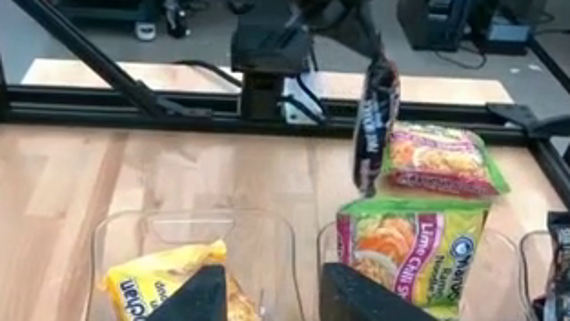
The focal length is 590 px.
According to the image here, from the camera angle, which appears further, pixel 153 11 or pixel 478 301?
pixel 153 11

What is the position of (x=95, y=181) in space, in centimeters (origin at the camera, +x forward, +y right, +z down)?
(68.2, -22.8, 2.5)

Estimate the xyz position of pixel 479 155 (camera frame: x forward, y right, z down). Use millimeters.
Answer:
(760, 237, -5)

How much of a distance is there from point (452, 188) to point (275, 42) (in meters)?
0.274

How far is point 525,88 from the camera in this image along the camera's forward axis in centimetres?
281.5

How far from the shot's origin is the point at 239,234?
63.7cm

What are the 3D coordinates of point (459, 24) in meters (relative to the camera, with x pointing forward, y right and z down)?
(3.009, 0.838, -0.659)

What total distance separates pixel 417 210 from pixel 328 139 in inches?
12.94

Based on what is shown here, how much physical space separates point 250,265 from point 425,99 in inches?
17.09

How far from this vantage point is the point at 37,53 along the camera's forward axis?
2623mm

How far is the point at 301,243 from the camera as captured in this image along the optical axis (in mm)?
635

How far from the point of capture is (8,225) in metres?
0.605

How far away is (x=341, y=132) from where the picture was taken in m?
0.806

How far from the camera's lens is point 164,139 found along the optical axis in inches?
30.22

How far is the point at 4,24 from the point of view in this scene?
283.4cm

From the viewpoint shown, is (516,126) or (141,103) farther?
(516,126)

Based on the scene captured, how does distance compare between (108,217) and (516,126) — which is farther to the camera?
(516,126)

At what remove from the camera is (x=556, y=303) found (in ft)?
1.527

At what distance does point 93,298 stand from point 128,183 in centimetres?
17.9

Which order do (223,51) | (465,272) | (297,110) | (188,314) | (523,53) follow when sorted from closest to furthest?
(188,314) < (465,272) < (297,110) < (223,51) < (523,53)

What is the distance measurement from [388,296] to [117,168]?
655 millimetres

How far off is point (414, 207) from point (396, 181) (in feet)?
0.766

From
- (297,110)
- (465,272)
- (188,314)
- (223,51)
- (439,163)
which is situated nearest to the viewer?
(188,314)
